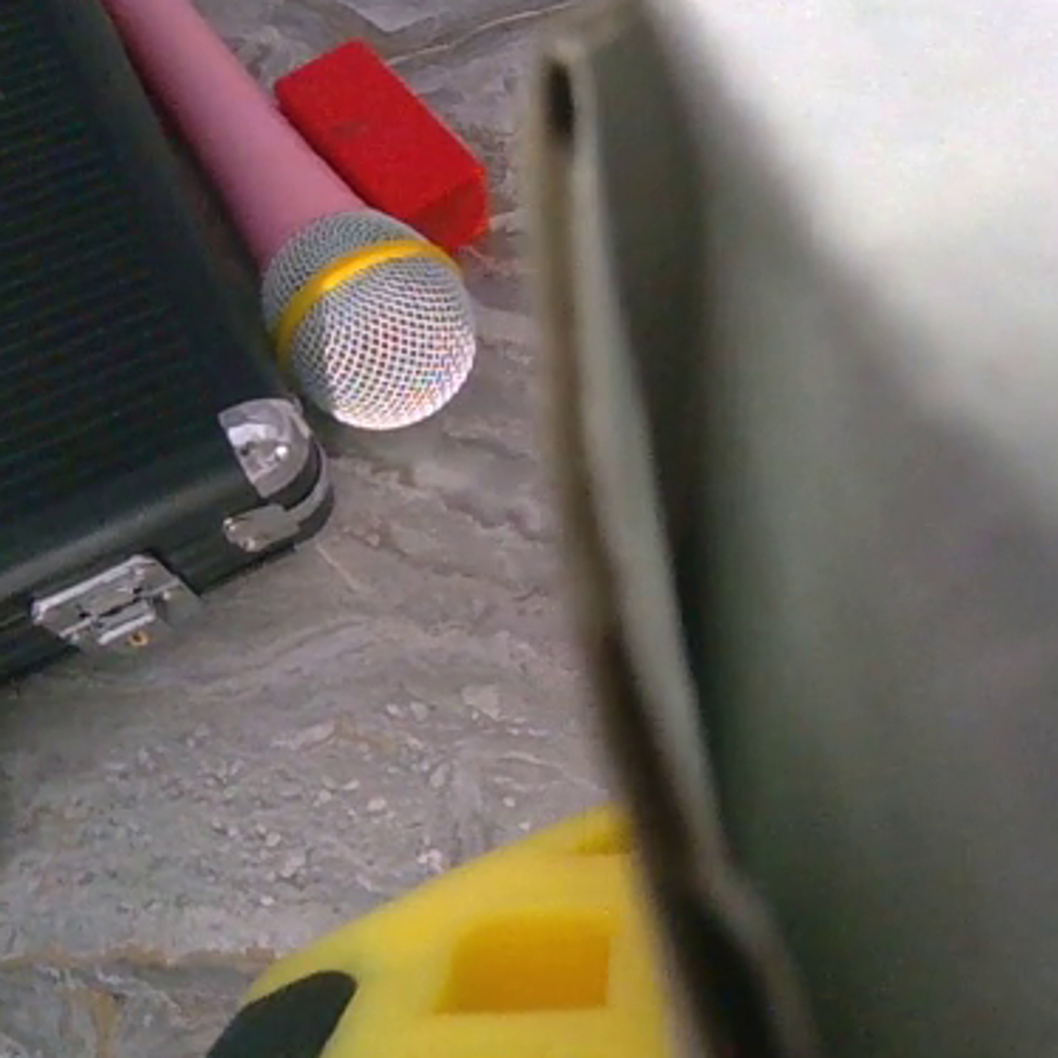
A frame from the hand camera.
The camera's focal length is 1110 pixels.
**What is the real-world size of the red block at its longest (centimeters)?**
6.8

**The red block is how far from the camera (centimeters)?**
30.6

